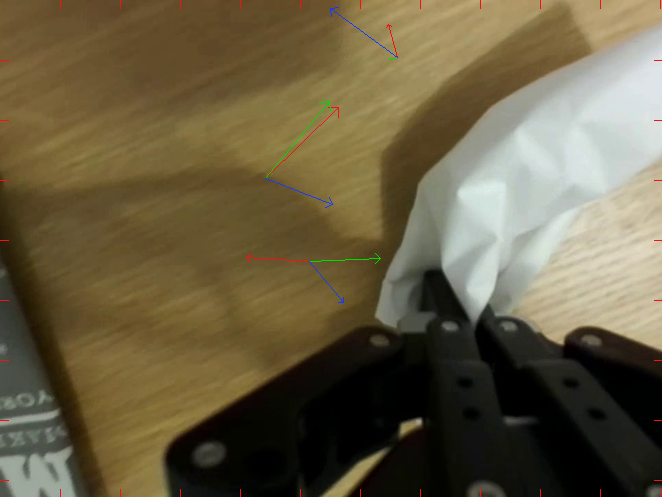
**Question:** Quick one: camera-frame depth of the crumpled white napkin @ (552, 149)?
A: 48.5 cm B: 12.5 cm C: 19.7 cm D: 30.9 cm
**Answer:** B

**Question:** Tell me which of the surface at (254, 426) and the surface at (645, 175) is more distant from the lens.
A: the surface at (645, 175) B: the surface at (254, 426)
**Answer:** A

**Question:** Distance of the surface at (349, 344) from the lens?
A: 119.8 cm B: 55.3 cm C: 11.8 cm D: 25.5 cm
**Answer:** C

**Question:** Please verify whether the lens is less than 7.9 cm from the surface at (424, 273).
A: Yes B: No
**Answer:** B

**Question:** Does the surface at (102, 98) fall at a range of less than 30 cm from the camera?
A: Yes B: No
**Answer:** A

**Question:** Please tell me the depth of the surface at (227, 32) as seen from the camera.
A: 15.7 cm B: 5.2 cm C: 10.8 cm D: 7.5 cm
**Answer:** A

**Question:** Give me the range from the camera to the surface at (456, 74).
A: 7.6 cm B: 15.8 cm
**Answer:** B

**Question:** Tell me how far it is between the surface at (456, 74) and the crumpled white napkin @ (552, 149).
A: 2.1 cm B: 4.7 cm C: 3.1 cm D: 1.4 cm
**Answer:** B

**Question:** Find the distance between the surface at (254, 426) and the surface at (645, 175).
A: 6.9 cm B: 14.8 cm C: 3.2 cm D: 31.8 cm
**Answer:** B

